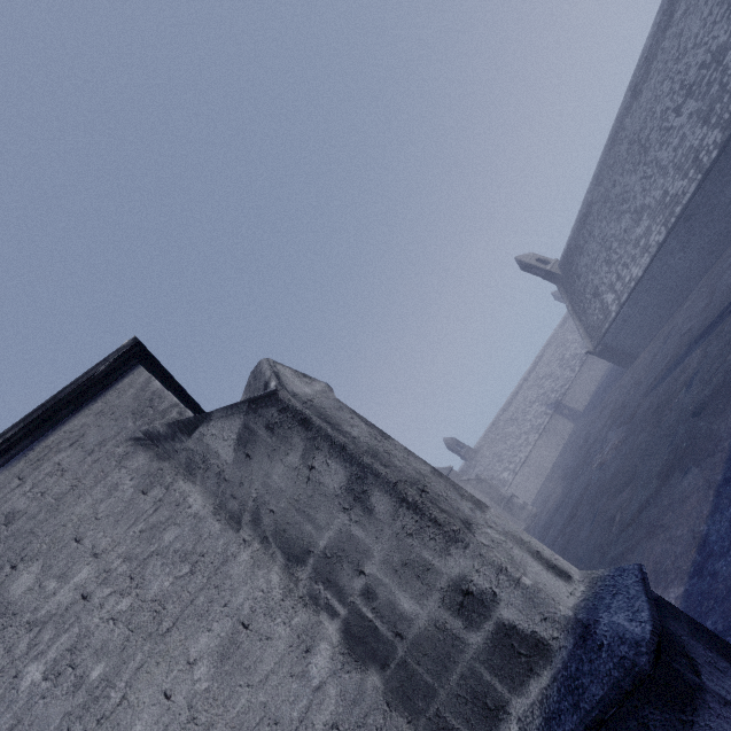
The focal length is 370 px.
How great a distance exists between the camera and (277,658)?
2725mm

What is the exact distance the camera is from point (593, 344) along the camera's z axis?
30497mm

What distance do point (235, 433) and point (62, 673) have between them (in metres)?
2.17

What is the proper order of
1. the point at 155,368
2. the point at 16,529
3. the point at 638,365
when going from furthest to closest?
the point at 638,365 → the point at 155,368 → the point at 16,529

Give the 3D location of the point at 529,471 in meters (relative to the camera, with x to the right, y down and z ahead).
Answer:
(19.37, 12.50, 43.32)

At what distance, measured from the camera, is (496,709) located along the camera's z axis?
2163 millimetres

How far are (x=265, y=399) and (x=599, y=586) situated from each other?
2531 millimetres

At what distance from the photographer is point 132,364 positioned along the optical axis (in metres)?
4.55

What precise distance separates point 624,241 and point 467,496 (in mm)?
29958

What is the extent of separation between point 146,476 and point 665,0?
32399mm

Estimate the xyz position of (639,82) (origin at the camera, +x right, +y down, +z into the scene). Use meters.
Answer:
(16.88, -17.44, 22.63)

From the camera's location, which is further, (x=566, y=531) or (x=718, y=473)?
(x=566, y=531)

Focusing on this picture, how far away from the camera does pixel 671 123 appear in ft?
67.1

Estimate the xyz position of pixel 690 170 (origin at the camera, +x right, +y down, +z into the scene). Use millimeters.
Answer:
(17335, -10406, 19611)

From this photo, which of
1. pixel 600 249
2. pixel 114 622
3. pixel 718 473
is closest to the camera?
pixel 114 622

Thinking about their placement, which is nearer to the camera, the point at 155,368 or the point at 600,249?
the point at 155,368

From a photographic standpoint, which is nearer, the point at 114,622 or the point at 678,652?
the point at 678,652

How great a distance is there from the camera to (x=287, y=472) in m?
2.95

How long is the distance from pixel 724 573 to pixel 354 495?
697 centimetres

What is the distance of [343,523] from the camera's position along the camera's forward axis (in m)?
2.67

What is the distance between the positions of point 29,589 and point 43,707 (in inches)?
36.7

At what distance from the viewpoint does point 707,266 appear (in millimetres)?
21614

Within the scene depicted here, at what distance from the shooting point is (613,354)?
2949 cm
